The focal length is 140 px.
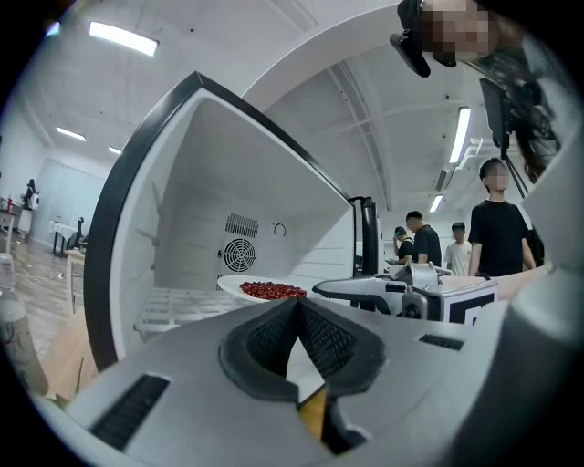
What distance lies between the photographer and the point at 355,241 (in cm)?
32.8

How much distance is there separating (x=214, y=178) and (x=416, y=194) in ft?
17.561

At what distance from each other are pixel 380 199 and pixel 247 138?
16.500 feet

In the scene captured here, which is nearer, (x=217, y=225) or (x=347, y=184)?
(x=217, y=225)

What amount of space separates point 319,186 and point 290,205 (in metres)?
0.108

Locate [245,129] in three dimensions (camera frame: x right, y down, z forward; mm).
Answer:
(-58, -124, 138)

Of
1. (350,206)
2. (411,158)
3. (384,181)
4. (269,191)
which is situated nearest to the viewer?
(269,191)

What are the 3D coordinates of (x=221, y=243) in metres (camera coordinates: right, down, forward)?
(-0.164, 0.027, 0.292)

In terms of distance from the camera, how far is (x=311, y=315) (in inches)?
3.50

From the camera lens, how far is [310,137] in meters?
2.365

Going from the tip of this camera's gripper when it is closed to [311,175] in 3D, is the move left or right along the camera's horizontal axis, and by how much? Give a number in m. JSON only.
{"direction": "right", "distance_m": 0.024}

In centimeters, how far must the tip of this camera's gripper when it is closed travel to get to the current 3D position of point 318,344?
4.0

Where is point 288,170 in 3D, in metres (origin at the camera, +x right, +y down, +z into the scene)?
(-0.007, -0.102, 0.214)

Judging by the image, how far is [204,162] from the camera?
183 mm

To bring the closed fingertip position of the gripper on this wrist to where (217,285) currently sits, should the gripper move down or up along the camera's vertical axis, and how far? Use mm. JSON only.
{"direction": "down", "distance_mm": 68}

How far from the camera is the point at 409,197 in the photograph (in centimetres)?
371.0

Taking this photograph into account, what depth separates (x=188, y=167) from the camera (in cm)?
18.3

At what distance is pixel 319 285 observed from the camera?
0.562 feet

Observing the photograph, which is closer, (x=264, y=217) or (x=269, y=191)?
(x=269, y=191)

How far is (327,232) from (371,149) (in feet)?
10.022

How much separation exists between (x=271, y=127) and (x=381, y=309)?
0.263 metres

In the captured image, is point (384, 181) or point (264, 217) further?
point (384, 181)

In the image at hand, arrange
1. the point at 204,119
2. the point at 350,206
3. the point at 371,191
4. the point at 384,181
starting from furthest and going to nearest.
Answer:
the point at 371,191 → the point at 384,181 → the point at 350,206 → the point at 204,119

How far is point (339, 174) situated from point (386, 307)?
3.732 metres

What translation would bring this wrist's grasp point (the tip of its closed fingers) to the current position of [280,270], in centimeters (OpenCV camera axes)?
(-4.6, 6.4, 30.1)

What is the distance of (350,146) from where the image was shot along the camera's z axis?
2.438 metres

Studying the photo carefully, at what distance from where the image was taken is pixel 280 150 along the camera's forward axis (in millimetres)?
173
